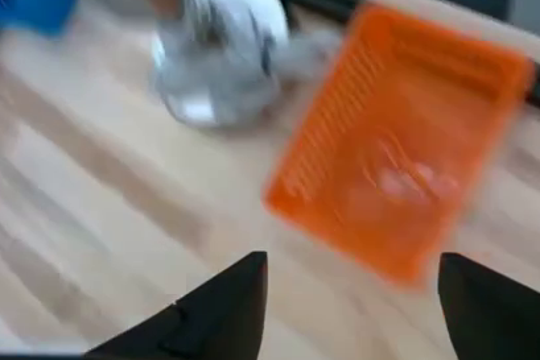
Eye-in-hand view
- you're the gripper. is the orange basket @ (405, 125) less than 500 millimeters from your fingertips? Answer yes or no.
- yes
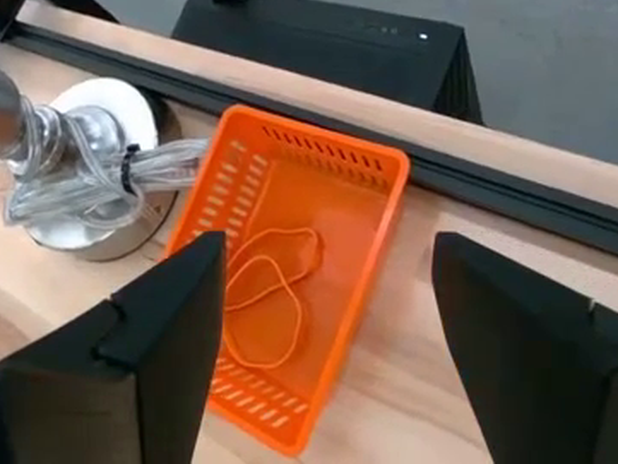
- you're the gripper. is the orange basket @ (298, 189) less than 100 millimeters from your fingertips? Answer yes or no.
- no
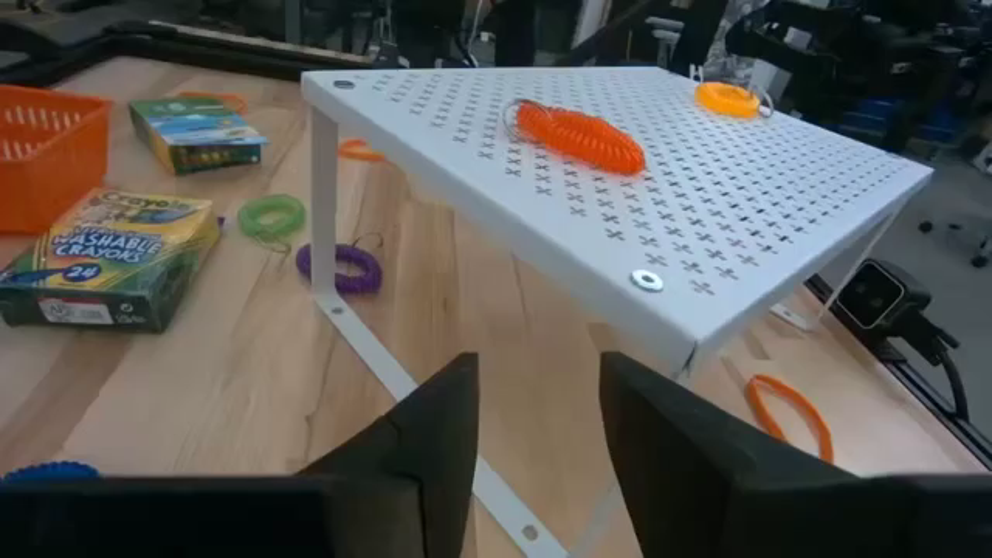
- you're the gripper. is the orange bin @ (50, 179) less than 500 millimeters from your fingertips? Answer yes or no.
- yes
